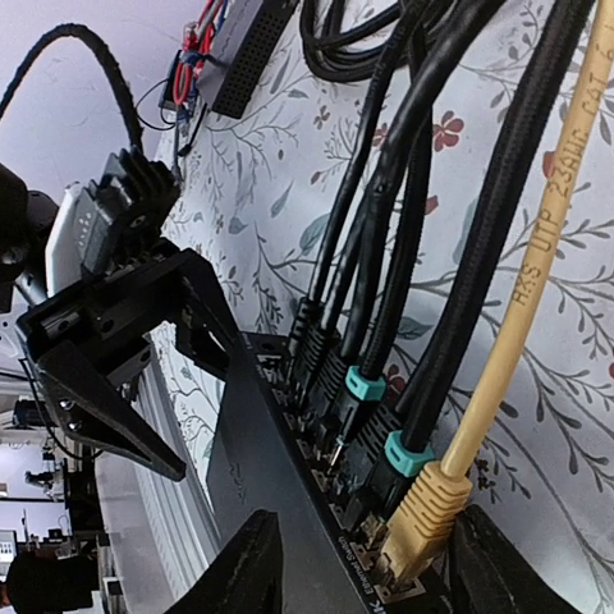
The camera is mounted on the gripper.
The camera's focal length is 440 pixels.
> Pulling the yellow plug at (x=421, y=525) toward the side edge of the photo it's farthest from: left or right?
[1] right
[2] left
2
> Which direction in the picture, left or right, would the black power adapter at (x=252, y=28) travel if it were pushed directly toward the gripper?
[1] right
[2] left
1
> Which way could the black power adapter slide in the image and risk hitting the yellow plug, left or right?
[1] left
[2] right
2
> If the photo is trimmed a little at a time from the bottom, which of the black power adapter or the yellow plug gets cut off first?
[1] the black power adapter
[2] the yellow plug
2
